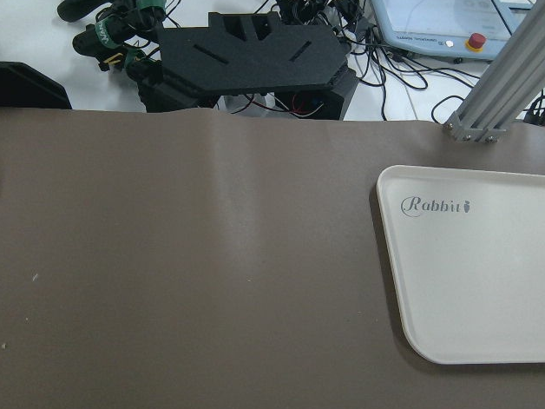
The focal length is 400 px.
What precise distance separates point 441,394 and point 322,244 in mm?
172

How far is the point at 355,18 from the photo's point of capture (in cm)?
76.0

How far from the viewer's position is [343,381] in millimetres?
349

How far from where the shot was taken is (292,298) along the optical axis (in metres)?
0.382

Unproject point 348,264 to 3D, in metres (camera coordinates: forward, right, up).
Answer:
(0.409, 0.077, -0.061)

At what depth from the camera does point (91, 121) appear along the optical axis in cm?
45.6

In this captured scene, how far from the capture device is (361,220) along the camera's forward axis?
438 mm

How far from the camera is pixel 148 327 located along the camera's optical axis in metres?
0.350

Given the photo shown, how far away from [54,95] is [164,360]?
0.319m

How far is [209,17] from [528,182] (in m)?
0.468

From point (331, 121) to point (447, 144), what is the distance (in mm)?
152

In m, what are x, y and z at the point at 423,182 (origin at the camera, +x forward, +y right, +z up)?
(0.477, 0.178, 0.026)

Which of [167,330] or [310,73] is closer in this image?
[167,330]

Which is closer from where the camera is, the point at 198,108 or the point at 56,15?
the point at 198,108

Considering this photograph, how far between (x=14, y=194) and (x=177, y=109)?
0.643 ft

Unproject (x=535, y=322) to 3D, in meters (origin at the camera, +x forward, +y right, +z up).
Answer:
(0.404, 0.266, -0.119)

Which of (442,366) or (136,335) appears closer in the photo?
(136,335)

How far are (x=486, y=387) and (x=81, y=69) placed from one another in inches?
26.80

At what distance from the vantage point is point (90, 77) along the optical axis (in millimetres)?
631

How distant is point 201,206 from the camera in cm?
41.9

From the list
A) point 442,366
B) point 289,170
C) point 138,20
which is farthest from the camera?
point 138,20

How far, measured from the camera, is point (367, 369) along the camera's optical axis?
357 millimetres

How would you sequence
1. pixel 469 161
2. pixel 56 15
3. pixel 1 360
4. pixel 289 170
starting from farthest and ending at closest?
pixel 56 15, pixel 469 161, pixel 289 170, pixel 1 360
